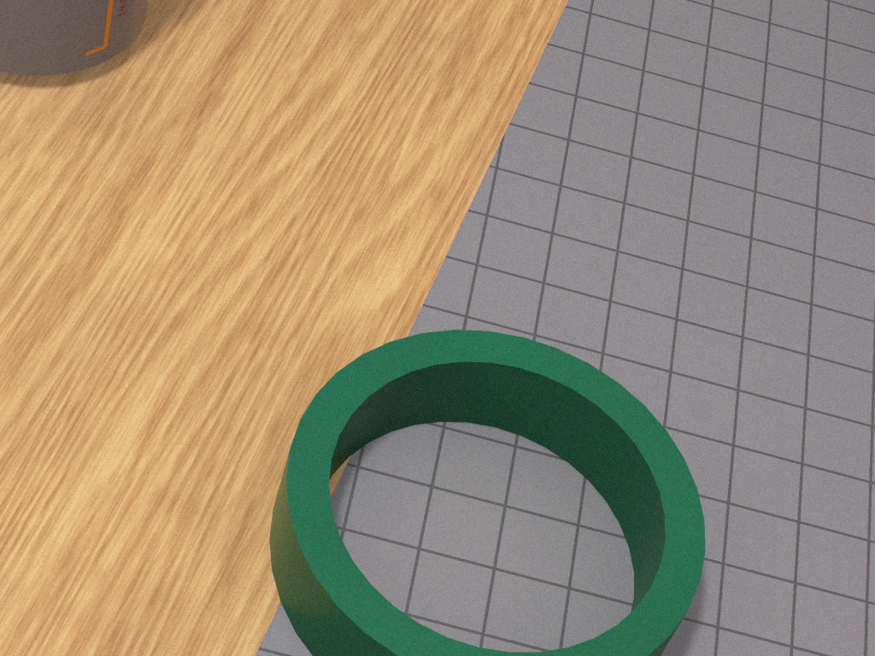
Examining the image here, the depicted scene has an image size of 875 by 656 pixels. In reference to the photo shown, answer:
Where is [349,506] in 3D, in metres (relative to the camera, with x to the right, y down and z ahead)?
(-0.020, 0.041, 0.471)

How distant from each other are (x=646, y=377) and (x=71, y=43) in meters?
0.168

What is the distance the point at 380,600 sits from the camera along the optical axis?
0.429m

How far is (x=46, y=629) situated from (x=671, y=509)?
0.457ft

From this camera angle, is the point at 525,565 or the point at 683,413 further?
the point at 683,413

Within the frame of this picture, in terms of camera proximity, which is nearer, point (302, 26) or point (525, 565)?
point (525, 565)

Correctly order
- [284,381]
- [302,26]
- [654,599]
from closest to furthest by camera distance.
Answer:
[654,599]
[284,381]
[302,26]

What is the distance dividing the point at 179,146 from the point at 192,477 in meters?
0.102

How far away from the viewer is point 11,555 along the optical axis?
444mm

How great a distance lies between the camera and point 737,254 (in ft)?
1.799

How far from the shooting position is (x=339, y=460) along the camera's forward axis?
47.3 centimetres

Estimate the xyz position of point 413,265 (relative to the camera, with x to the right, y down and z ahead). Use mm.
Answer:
(-6, -16, 521)

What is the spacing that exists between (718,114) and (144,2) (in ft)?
0.538

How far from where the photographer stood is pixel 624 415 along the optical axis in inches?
18.65

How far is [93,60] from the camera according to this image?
0.529 meters

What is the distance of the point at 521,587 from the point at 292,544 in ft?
0.197

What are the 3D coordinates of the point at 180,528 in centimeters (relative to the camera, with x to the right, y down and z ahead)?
(-5.7, 4.5, 45.7)

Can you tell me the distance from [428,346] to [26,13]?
0.133 metres

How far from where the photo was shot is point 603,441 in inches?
18.84

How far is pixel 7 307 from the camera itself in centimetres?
48.5

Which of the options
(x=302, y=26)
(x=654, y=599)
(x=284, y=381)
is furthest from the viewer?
(x=302, y=26)

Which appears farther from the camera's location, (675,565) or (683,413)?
(683,413)

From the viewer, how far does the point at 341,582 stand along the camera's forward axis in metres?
0.429
